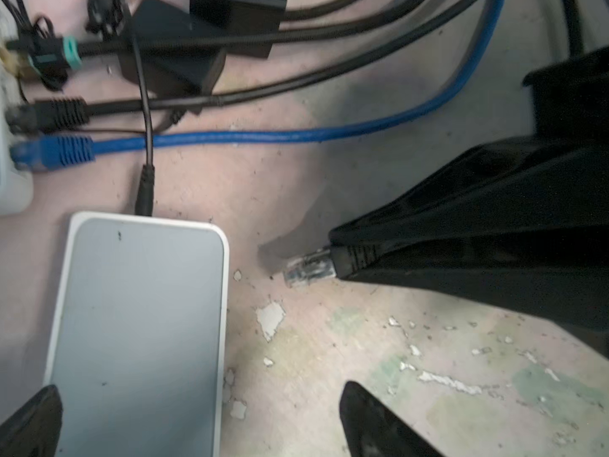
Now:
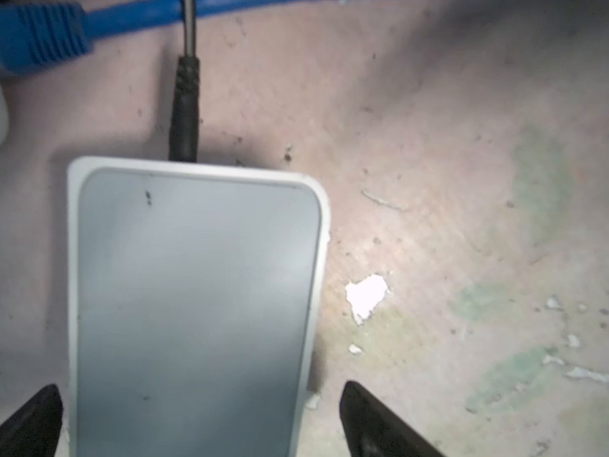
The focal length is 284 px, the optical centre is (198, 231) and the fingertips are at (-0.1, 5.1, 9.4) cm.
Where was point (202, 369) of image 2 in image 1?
[148, 357]
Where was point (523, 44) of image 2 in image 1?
[331, 169]
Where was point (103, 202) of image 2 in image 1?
[91, 238]
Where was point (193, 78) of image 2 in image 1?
[151, 175]
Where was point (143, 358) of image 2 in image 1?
[105, 348]
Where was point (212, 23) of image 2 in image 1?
[163, 151]
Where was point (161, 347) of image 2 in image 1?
[119, 340]
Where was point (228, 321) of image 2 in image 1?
[168, 320]
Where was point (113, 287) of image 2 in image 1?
[90, 295]
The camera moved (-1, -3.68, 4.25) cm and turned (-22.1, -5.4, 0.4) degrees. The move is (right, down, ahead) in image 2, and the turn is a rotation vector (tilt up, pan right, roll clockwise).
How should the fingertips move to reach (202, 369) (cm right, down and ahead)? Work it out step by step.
Same point in image 1: (148, 357)
Lens distortion: small
Corrected for the turn = (148, 357) rotated by (22.1, 5.4, -0.4) degrees = (179, 240)
Parallax in y = 240 − 369 = -129 px
Pixels from centre = 240 − 231 = 9 px
Depth = (focal length × move down − pixels from centre × move ahead) / parallax = (284 × (-3.68) − 9 × 4.25) / (-129) = (-1045.12 − 38.25) / (-129) = -1083.37 / (-129) = 8.4 cm
Right of the camera ≈ 0.1 cm
Down from the camera ≈ 3.8 cm
From the fingertips = (right, down, depth) − fingertips = (0.1, 3.8, 8.4) − (-0.1, 5.1, 9.4) = (0.2, -1.3, -1.0) cm
Would the fingertips close on that exact spot? maybe
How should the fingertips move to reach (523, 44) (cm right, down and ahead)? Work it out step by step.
Same point in image 1: (331, 169)
Lens distortion: small
Corrected for the turn = (331, 169) rotated by (22.1, 5.4, -0.4) degrees = (395, 27)
Parallax in x = 395 − 523 = -128 px
Pixels from centre = 395 − 198 = 197 px
Depth = (focal length × move right − pixels from centre × move ahead) / parallax = (284 × (-1) − 197 × 4.25) / (-128) = (-284 − 837.25) / (-128) = -1121.25 / (-128) = 8.8 cm
Right of the camera ≈ 10.1 cm
Down from the camera ≈ -5.4 cm
From the fingertips = (right, down, depth) − fingertips = (10.1, -5.4, 8.8) − (-0.1, 5.1, 9.4) = (10.2, -10.5, -0.6) cm
Would the fingertips close on that exact spot? no
